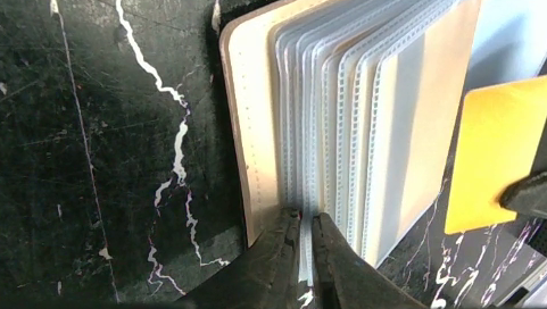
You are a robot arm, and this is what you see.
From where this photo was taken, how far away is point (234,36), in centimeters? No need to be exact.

11

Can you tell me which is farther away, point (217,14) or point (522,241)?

point (522,241)

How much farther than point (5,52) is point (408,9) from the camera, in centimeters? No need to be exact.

3

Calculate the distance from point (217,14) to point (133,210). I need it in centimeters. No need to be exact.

5

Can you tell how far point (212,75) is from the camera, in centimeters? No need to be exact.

12

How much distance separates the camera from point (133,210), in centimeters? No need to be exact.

12

